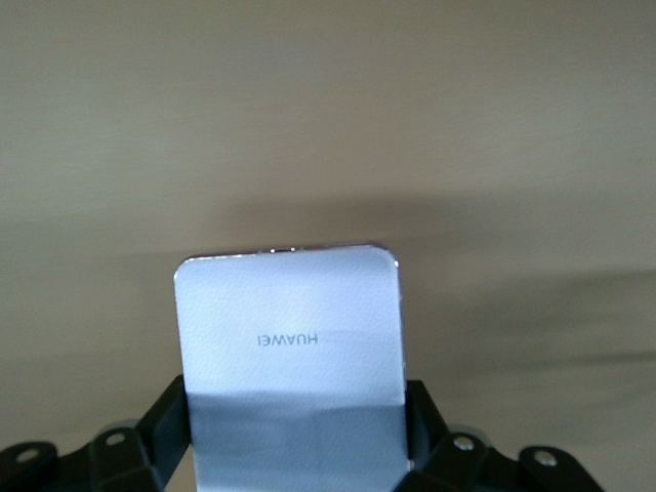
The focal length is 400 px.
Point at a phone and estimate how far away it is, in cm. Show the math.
Location: (292, 337)
Edge pixels: (184, 378), (403, 366)
Size in the image = sqrt((403 - 184)**2 + (378 - 366)**2) = 219 px
Actual size ~ 7.3 cm
Distance = focal length * actual size / size in the image = 400 * 7.3 / 219 = 13.3 cm
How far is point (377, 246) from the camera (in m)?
0.128
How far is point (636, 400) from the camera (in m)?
0.224
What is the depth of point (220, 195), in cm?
18.9
